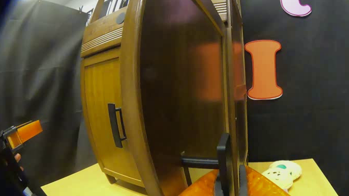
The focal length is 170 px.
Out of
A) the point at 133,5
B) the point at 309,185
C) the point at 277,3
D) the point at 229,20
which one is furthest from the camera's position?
the point at 277,3

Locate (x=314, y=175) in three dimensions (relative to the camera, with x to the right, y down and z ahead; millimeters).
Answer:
(575, 417, 460)

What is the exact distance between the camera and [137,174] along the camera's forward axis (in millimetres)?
552

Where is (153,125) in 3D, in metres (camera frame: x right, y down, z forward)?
(-0.016, 0.023, 0.125)

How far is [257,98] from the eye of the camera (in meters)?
0.743

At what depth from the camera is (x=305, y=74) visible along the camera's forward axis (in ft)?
1.983

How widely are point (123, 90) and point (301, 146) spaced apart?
917 mm

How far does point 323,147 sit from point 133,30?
3.209 feet

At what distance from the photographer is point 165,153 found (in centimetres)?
13.1

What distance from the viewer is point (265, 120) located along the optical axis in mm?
739

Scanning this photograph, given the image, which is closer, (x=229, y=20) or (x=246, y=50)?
(x=229, y=20)

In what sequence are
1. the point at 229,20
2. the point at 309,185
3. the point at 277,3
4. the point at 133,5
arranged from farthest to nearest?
the point at 277,3 → the point at 309,185 → the point at 229,20 → the point at 133,5

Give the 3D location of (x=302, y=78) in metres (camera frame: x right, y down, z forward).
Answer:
(0.603, -0.111, 0.618)

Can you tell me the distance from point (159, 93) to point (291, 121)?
0.808 meters

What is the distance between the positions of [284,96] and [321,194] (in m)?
0.564

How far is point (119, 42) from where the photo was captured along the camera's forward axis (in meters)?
0.492

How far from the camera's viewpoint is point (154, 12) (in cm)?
11.8

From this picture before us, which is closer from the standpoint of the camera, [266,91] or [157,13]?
[157,13]

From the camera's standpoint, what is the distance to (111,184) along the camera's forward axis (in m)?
0.700

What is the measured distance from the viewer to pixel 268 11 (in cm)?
64.2

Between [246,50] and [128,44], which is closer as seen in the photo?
[128,44]

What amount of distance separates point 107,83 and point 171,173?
48.6 cm

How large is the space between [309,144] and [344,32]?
2.382 ft
